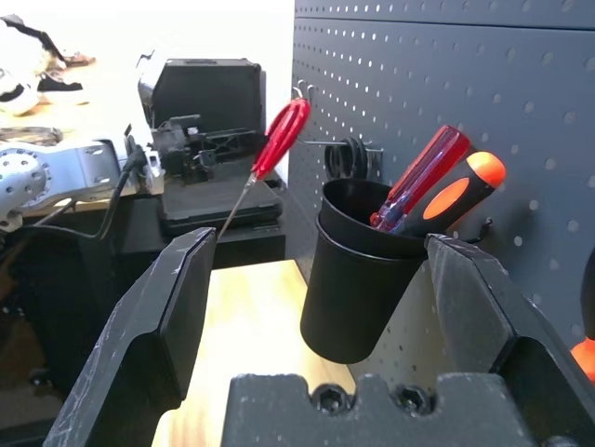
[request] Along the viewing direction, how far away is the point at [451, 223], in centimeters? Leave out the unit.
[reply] 21
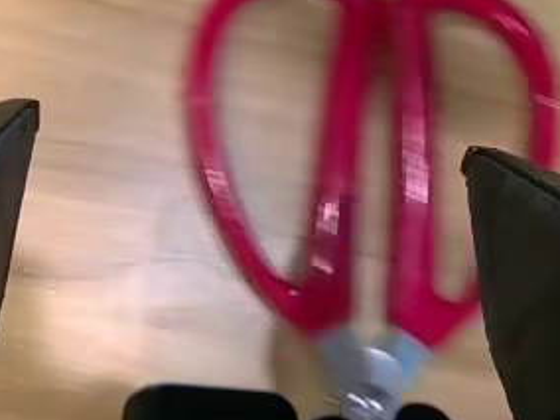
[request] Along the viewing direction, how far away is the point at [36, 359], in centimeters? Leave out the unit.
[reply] 15
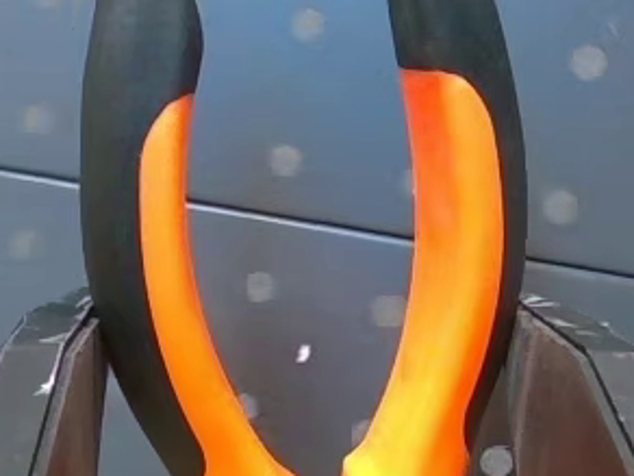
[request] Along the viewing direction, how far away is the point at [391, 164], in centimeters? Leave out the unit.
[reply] 16
